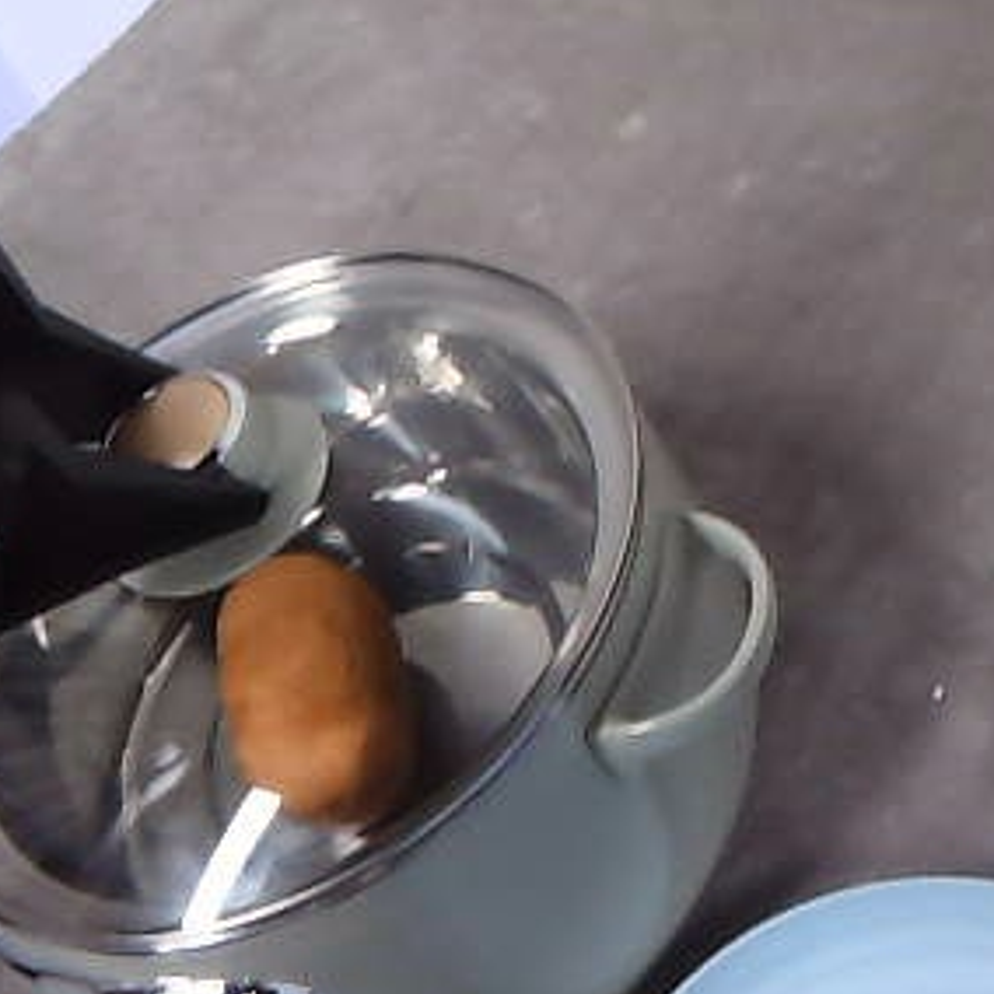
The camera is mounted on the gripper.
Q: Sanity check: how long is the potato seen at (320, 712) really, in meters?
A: 0.08 meters.
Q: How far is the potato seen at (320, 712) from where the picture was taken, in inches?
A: Roughly 18 inches.
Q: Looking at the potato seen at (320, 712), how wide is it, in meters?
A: I'd estimate 0.06 meters.
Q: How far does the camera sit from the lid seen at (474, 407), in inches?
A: I'd estimate 21 inches.
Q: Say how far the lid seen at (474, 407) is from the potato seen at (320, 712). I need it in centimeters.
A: It's about 11 centimeters.
